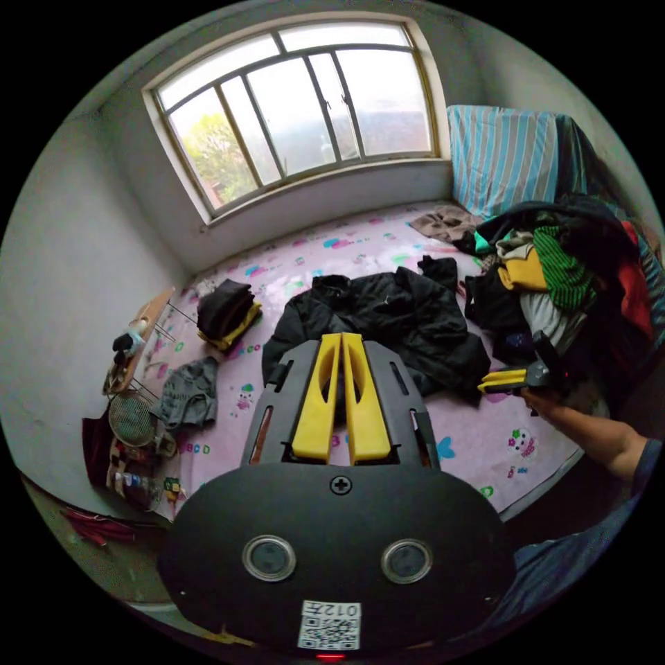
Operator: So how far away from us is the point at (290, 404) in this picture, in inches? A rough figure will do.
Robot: 3 inches.
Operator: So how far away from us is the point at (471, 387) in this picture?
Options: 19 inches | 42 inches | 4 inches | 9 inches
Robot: 19 inches
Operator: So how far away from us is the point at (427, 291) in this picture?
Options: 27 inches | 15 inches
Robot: 27 inches
